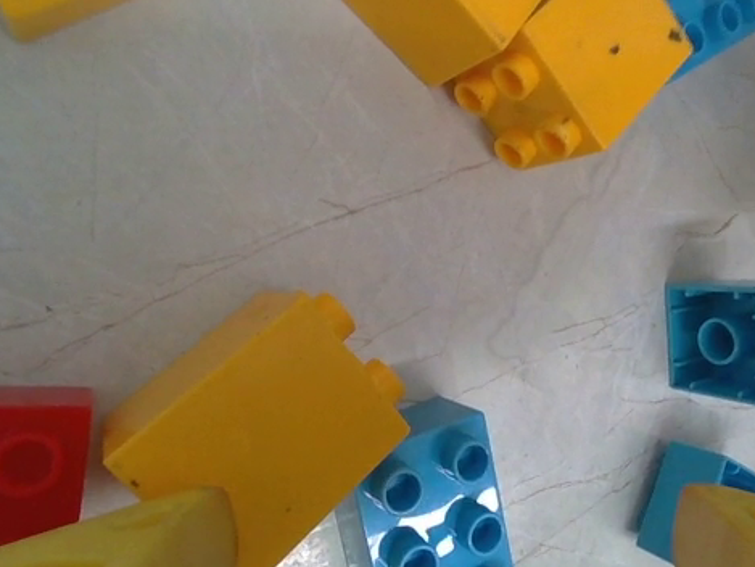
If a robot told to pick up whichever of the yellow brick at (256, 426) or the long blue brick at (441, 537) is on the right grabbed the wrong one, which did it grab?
The yellow brick.
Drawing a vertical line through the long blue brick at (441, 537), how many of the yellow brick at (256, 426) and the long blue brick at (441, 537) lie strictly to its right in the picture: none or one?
None.
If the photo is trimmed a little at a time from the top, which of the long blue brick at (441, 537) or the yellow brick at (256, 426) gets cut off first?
The yellow brick.
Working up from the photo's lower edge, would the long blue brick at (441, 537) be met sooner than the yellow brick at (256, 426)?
Yes.
